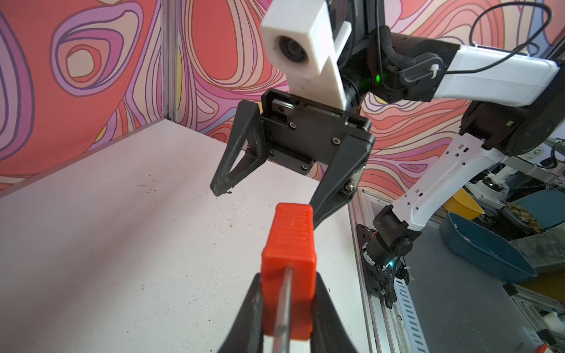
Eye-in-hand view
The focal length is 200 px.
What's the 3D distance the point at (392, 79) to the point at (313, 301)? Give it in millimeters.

That's roughly 215 millimeters.

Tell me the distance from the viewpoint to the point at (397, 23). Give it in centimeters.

Maybe 52.1 centimeters.

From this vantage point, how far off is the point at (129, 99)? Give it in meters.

About 0.585 meters.

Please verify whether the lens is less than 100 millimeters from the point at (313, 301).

yes

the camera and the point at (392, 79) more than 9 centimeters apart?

yes

